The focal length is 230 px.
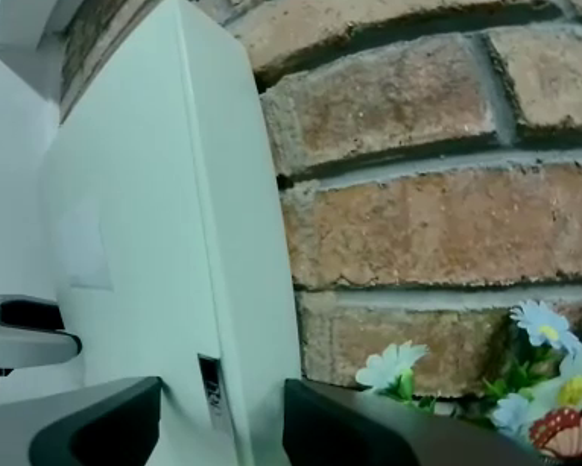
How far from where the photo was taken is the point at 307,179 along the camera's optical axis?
11.7 centimetres

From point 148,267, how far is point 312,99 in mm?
111

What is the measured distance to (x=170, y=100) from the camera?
0.069m

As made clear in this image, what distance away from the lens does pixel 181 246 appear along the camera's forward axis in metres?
0.070

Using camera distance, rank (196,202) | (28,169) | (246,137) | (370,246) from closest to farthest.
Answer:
1. (196,202)
2. (246,137)
3. (370,246)
4. (28,169)

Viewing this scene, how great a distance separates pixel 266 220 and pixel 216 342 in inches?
1.86

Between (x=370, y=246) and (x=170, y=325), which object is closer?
(x=170, y=325)

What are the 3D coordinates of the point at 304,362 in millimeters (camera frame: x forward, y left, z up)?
(123, -11, -73)

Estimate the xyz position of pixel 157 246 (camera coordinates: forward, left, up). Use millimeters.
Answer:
(75, 49, -4)

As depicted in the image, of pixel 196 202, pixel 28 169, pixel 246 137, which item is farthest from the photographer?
pixel 28 169

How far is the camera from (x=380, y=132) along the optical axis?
103mm

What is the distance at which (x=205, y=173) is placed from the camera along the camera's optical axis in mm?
68

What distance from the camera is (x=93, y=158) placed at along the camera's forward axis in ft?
0.291

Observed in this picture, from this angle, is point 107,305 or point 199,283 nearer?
point 199,283

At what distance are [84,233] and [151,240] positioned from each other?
6.3 cm

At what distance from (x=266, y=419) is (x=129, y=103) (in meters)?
0.144

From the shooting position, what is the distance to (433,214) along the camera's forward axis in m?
0.097

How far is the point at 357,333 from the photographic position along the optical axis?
0.364 ft

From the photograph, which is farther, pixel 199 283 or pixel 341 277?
pixel 341 277

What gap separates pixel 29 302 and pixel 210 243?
26.6 centimetres

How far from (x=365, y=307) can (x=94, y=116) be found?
6.70 inches

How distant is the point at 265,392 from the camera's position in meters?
0.073

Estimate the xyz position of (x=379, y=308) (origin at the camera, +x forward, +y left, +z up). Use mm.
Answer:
(107, -43, -34)
